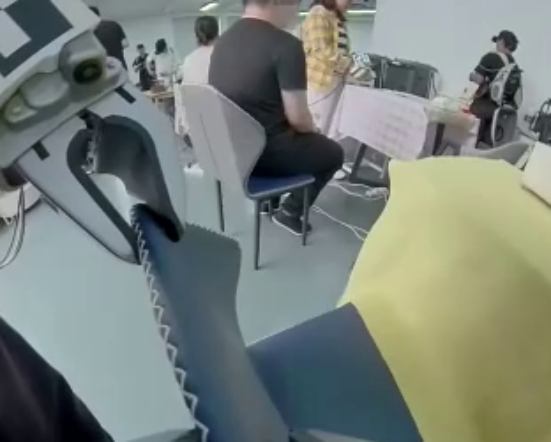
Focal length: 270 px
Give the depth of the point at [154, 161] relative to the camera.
0.178 m
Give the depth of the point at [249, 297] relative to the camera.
1.222 m
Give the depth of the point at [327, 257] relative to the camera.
1.510 m
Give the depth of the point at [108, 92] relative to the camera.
0.161 m
